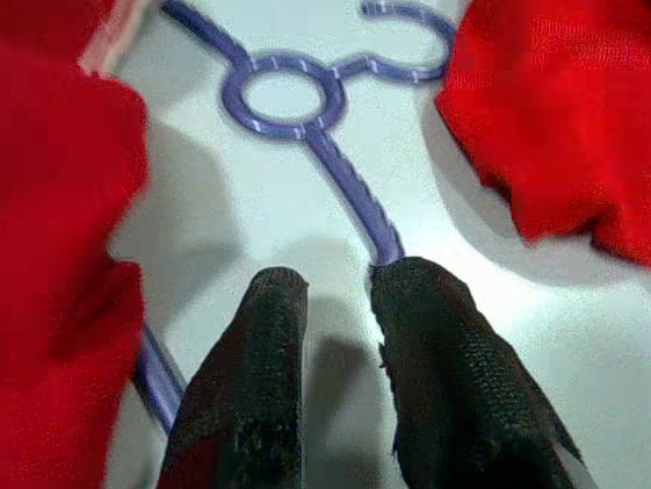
measured depth of the spot at pixel (189,402):
0.067 metres
the spot at pixel (98,221) depth from viewpoint:
0.099 metres
the spot at pixel (103,423) distance to camera:
0.098 metres
proximity winner the spot at pixel (331,450) vs the spot at pixel (485,328):
the spot at pixel (485,328)
viewer distance to the spot at pixel (121,4):
0.154 metres
